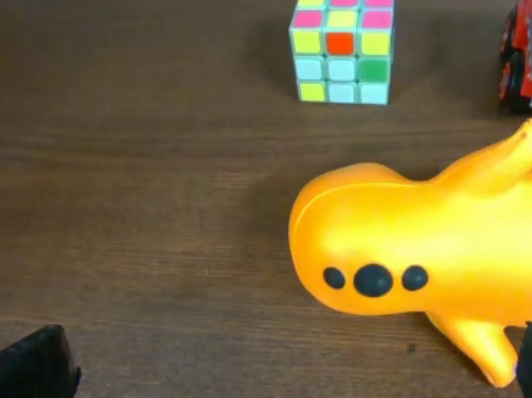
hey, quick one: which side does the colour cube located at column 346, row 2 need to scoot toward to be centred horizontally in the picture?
Left
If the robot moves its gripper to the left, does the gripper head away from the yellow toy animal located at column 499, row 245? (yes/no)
Yes
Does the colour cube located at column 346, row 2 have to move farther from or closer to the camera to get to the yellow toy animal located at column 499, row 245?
Closer
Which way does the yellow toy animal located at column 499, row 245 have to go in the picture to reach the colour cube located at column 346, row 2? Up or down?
Up
